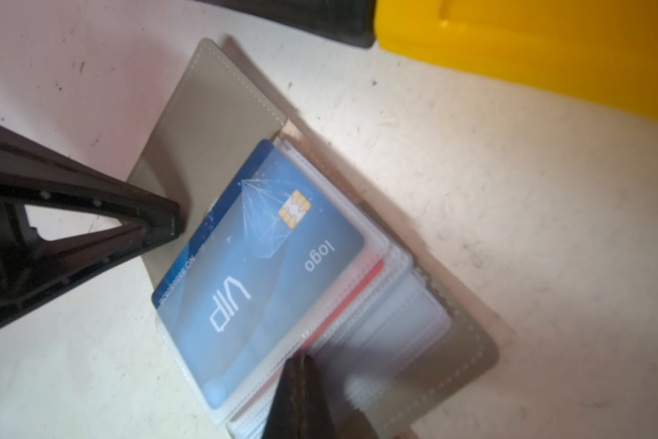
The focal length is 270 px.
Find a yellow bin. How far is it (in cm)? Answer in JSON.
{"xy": [602, 40], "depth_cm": 4.6}
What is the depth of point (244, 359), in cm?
9.7
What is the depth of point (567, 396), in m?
0.07
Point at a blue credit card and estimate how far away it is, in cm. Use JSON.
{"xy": [281, 244], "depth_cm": 9.3}
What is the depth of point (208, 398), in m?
0.10
